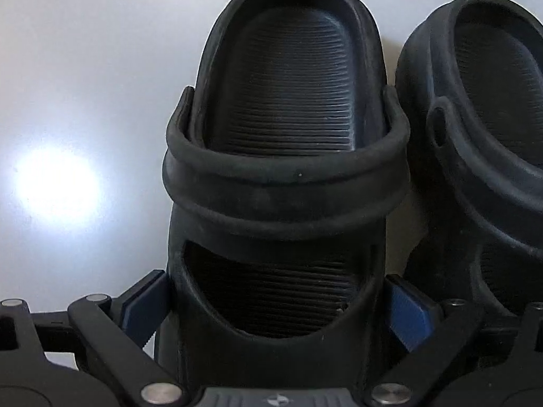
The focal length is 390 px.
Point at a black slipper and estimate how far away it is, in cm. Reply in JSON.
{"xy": [284, 166], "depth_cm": 10.3}
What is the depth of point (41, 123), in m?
0.247
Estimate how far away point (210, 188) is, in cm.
11.0
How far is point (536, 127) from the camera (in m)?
0.160
